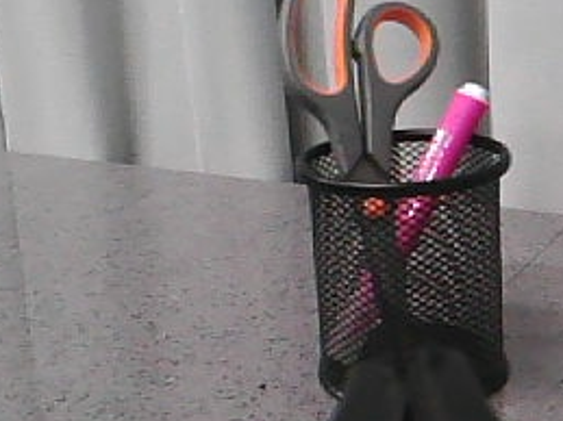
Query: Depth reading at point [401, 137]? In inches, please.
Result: 19.3
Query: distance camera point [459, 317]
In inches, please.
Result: 17.0
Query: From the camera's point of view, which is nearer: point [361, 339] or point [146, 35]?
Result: point [361, 339]
